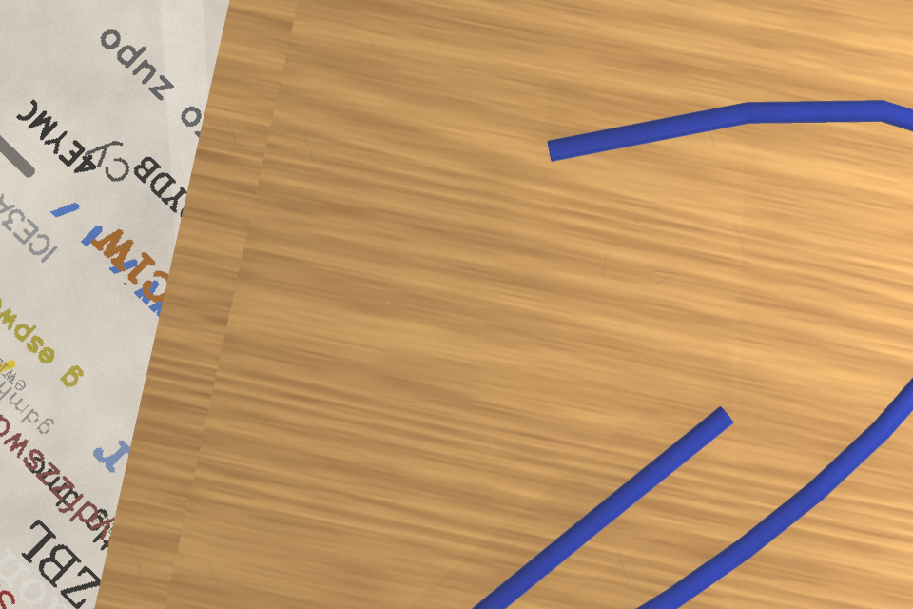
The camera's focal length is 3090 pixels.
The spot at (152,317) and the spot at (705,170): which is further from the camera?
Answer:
spot at (152,317)
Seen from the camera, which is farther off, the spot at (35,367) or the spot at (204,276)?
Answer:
spot at (35,367)
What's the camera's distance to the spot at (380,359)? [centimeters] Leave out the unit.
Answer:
71.6
